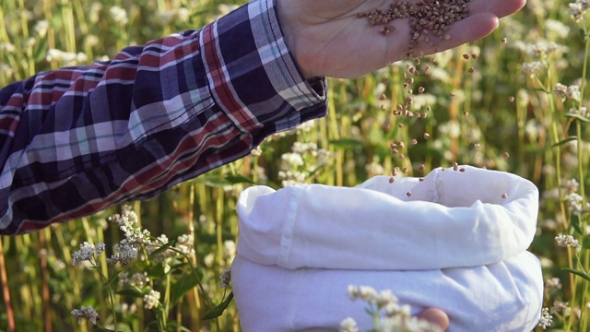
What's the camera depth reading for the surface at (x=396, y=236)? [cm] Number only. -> 107.1
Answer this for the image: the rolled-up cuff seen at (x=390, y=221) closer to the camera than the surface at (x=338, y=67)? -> yes
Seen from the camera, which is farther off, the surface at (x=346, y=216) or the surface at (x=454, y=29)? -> surface at (x=454, y=29)
